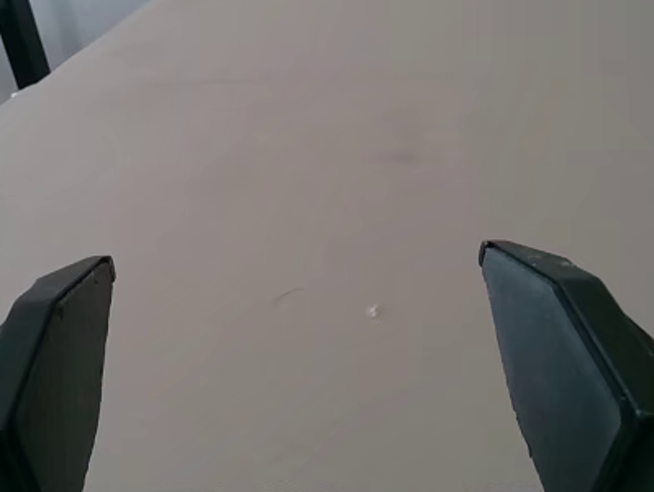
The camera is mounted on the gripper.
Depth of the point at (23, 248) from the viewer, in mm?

Around 283 mm

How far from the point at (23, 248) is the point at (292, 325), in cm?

Around 13.8 cm

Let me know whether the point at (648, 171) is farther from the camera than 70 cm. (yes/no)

No

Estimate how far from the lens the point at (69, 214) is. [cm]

Around 30.7 cm

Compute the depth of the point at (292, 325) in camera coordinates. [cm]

Around 23.3 cm

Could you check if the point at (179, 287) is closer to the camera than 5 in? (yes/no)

No

